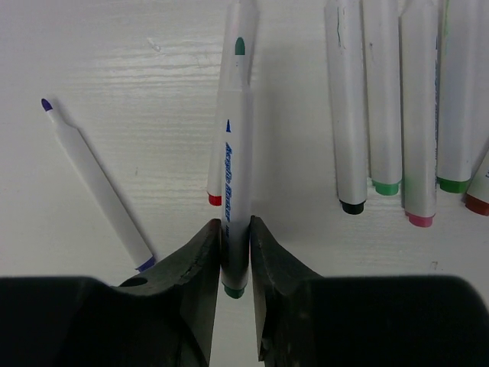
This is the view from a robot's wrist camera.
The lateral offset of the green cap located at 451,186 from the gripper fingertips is 0.097 metres to the right.
